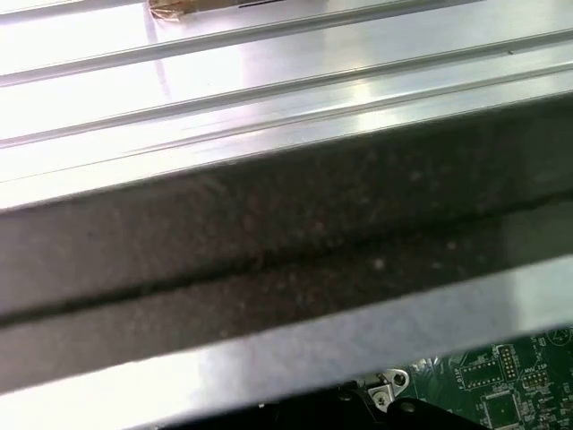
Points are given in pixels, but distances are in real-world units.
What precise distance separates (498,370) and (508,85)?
0.167m

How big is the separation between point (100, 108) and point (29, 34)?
2.57 inches

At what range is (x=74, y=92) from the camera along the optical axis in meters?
0.210

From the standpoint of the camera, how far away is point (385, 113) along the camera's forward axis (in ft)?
0.702

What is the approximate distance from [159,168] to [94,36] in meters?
0.094

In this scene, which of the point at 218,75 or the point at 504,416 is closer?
the point at 504,416

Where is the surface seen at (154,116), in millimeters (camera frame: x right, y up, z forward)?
(-78, 61, 210)

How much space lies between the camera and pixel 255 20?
218 millimetres

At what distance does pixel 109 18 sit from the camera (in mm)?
216

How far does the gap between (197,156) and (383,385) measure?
0.513ft

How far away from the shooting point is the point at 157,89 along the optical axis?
21.2 cm

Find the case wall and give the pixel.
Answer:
(269, 232)

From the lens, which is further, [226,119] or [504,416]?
[226,119]

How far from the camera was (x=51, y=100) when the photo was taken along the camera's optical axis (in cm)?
20.9

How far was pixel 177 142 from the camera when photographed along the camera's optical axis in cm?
20.8

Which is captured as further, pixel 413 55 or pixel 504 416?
pixel 413 55

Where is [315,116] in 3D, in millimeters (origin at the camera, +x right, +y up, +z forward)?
(18, 62, 213)

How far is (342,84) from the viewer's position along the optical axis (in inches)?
8.49
